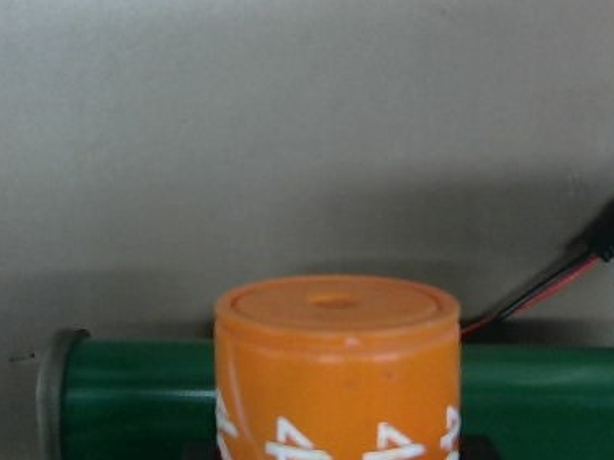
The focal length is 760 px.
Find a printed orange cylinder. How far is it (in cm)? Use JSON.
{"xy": [338, 367], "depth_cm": 12.5}
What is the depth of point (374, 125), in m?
0.230
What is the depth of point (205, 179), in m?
0.238
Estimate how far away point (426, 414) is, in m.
0.131
